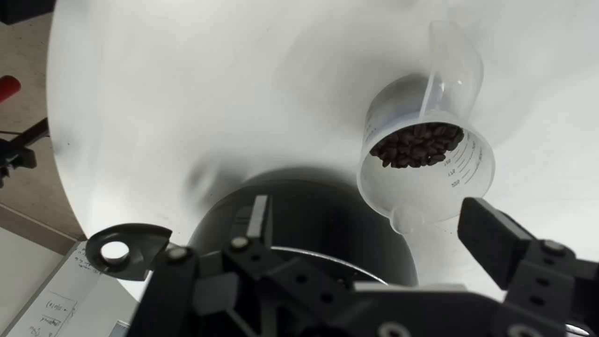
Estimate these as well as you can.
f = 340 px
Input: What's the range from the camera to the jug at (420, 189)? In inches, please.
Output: 11 inches
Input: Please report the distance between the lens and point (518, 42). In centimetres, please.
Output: 25 centimetres
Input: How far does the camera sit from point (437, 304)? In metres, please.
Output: 0.09 metres
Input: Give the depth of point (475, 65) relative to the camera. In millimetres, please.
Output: 261 millimetres
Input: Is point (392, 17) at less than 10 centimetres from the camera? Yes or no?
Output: no
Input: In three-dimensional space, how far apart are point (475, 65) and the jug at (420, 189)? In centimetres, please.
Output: 10 centimetres
